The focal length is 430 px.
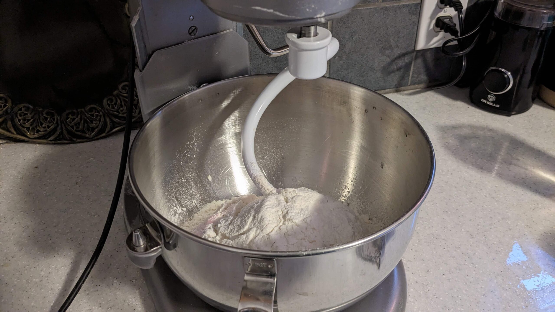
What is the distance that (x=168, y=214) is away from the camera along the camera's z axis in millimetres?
509

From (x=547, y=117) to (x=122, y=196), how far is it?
0.67 metres

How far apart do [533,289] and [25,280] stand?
547 millimetres

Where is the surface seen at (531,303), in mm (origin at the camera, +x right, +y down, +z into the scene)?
(263, 153, 444)

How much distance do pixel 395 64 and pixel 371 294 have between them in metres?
0.45

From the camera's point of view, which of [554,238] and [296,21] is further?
[554,238]

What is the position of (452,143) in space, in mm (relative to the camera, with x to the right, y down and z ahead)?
(270, -19, 660)

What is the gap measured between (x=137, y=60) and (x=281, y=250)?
11.1 inches

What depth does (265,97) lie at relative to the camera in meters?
0.47

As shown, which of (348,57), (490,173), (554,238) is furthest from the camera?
(348,57)

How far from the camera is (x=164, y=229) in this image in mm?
348

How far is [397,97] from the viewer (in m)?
0.77

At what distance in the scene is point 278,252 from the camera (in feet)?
1.01

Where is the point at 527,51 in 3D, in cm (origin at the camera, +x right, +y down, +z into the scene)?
(38, -16, 64)

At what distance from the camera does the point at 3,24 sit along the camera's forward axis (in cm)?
57

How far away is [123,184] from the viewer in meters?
0.60

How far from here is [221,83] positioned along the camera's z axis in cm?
51

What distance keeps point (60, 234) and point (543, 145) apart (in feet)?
2.25

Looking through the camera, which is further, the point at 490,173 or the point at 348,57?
the point at 348,57

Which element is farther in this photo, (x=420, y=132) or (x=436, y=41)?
(x=436, y=41)

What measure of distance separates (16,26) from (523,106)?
30.4 inches

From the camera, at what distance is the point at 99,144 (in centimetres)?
66

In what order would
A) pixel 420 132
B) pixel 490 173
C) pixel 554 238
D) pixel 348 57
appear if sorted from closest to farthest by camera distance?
1. pixel 420 132
2. pixel 554 238
3. pixel 490 173
4. pixel 348 57
